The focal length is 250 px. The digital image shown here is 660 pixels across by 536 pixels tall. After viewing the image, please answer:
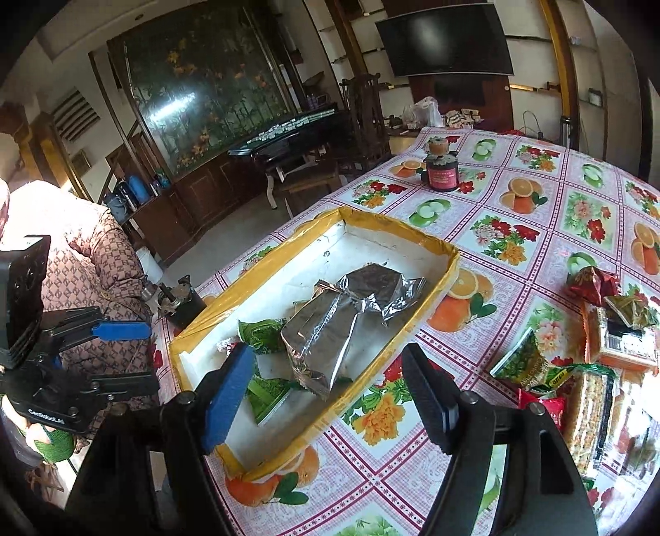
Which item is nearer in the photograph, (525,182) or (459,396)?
(459,396)

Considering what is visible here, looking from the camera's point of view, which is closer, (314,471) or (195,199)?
(314,471)

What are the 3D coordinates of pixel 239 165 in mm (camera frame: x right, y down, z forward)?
(-1005, -1303, 2607)

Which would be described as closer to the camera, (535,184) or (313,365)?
(313,365)

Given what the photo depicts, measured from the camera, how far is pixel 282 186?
1.49m

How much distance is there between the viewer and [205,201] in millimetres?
2522

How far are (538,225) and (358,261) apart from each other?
10.48 inches

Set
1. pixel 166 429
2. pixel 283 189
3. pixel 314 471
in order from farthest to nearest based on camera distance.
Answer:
pixel 283 189 → pixel 314 471 → pixel 166 429

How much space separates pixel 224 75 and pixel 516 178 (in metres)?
3.21

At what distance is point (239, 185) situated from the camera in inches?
106.41

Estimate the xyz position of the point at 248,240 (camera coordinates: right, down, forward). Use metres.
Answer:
(-0.669, -0.324, 2.084)

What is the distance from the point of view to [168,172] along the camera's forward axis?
2.21 m

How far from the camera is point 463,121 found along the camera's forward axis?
166.6 centimetres

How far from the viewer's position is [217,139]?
2.40m

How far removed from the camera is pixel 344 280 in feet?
0.85

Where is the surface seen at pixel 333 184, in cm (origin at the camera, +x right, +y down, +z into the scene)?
(4.4, -60.3, 155.6)

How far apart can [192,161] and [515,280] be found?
3.01m

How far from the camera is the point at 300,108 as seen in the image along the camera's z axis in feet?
9.28

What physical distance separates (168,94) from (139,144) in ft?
2.13

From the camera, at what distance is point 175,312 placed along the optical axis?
274 mm

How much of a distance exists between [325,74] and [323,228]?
3.29 m

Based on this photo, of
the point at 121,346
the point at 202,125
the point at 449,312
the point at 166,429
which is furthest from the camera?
the point at 202,125

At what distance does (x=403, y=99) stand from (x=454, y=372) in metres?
2.85
